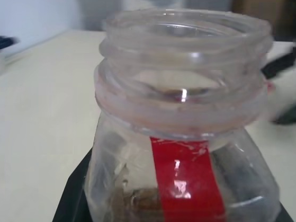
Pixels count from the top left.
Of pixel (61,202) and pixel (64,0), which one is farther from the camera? pixel (64,0)
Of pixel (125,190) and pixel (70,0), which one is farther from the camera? pixel (70,0)
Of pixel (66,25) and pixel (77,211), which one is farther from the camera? pixel (66,25)
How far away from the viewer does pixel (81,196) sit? 65 mm
